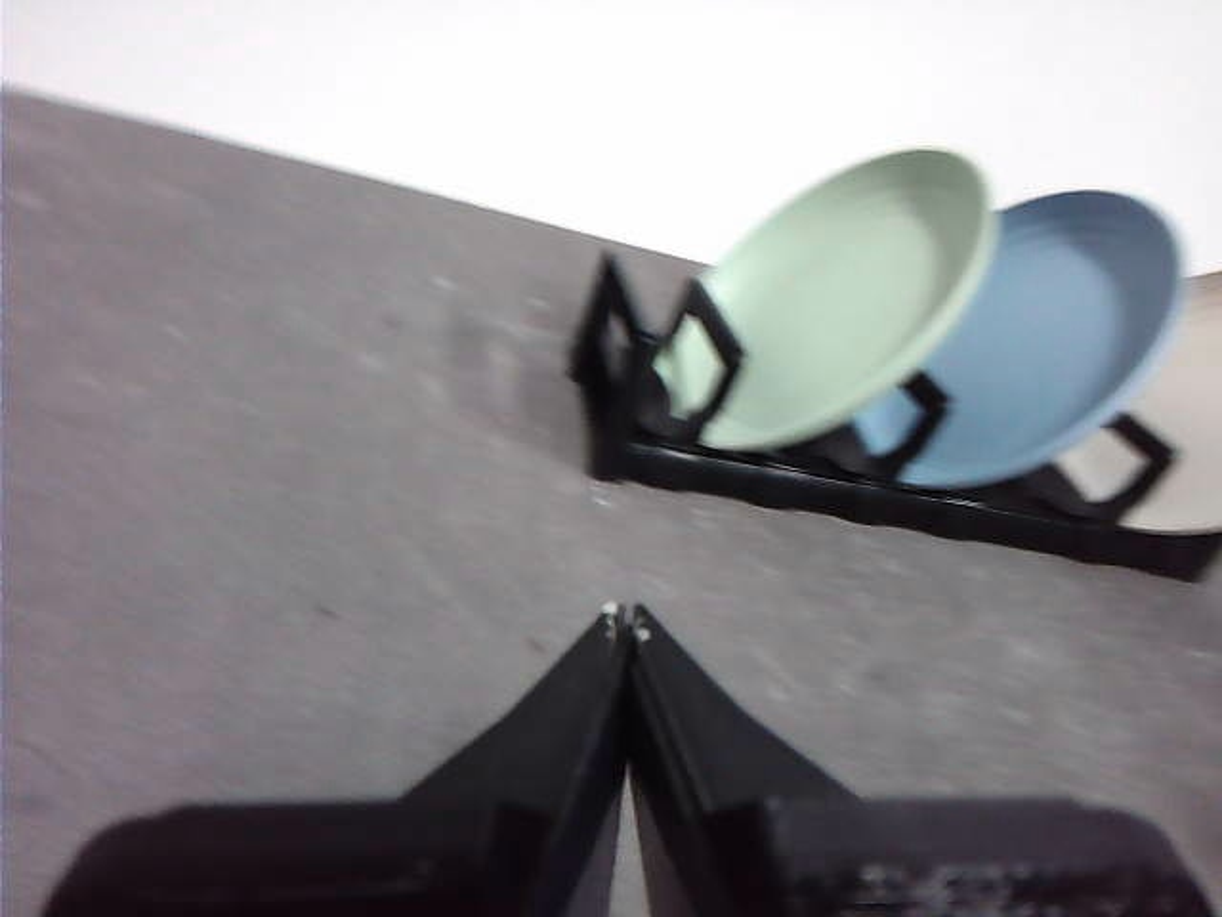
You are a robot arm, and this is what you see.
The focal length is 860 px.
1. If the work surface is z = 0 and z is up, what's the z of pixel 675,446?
Its height is 1.9cm.
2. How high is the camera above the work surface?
The camera is at 21.8cm.
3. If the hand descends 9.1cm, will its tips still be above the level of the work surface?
yes
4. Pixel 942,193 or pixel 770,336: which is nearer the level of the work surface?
Pixel 770,336 is lower.
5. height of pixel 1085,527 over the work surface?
It's 2.0cm up.
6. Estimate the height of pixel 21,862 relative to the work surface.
It's 0.0cm up.
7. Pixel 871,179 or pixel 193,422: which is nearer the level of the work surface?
Pixel 193,422 is lower.
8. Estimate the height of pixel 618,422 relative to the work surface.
Its height is 2.9cm.
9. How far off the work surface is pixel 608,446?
Its height is 1.6cm.
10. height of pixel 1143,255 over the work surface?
It's 16.7cm up.
